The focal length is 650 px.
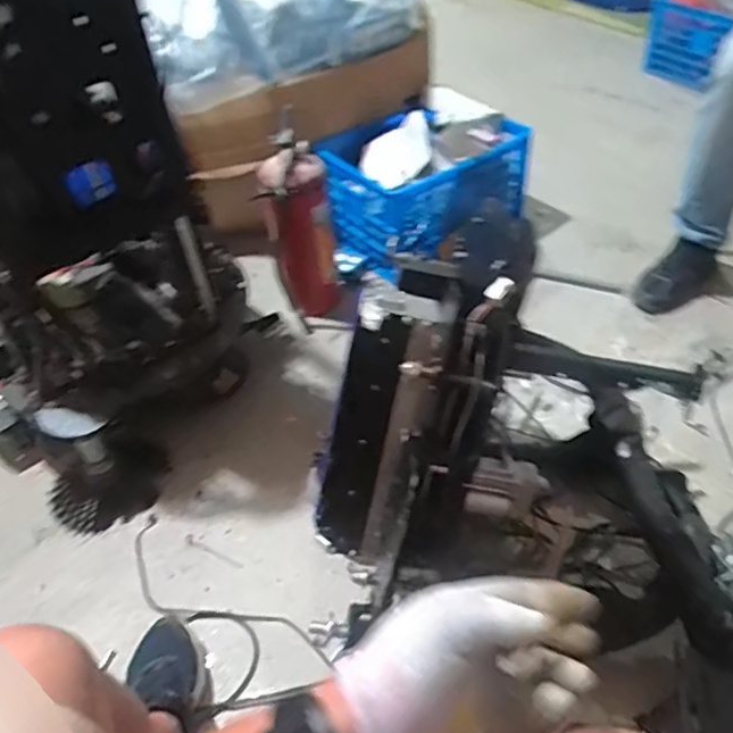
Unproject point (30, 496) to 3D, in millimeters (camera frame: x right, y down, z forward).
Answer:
(-654, 251, 1306)

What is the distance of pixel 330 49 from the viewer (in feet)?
5.120

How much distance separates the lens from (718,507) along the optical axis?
42.61 inches

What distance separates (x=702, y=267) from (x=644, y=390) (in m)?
0.447

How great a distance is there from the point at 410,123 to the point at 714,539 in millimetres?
1183

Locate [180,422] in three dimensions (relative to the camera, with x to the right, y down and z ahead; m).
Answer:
(-0.364, 0.108, 1.292)

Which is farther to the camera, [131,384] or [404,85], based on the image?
[404,85]

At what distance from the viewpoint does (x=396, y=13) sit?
5.354ft

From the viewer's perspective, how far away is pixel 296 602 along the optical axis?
1061mm

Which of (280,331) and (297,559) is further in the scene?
(280,331)

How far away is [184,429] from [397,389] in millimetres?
685

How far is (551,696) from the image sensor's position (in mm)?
349

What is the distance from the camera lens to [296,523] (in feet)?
3.713

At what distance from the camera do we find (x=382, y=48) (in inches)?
65.39

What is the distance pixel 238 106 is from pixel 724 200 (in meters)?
1.122

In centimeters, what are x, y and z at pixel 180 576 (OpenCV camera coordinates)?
(-30.4, 34.4, 108.8)

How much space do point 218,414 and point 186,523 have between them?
0.287 meters

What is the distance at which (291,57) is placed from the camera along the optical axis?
159.3cm

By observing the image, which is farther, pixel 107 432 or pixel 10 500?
pixel 10 500

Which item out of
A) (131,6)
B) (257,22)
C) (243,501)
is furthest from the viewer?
(257,22)

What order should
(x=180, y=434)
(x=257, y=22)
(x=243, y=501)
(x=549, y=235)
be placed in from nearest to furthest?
1. (x=243, y=501)
2. (x=180, y=434)
3. (x=257, y=22)
4. (x=549, y=235)

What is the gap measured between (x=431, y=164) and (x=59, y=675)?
4.497 ft

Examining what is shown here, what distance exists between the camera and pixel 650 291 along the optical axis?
4.936 feet
